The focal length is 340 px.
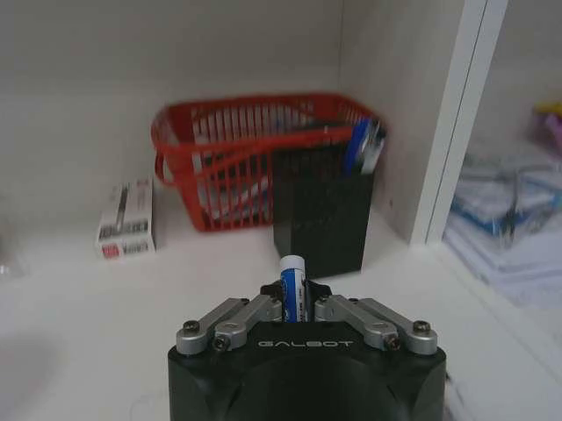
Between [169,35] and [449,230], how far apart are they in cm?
40.3

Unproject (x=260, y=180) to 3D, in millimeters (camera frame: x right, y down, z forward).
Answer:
(-18, -35, 360)

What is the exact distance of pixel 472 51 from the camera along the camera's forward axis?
27.1 centimetres

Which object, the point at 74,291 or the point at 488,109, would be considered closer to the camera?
the point at 74,291

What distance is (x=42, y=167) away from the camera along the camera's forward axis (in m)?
0.471

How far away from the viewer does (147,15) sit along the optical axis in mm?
408

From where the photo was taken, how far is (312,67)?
482mm

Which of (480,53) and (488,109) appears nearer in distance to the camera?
(480,53)

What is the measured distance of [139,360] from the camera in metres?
0.257

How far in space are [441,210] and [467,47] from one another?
153 mm

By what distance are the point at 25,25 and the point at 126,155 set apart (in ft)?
0.589

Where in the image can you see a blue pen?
(291, 279)

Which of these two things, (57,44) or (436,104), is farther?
(57,44)

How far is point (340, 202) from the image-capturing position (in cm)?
28.4

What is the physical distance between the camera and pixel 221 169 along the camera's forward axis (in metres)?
0.345

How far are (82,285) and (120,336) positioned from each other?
84 mm

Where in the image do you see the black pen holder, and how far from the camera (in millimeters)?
(321, 210), 285 millimeters

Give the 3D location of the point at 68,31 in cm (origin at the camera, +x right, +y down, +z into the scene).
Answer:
(-24.5, -21.5, 39.9)

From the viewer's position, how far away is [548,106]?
0.585 m
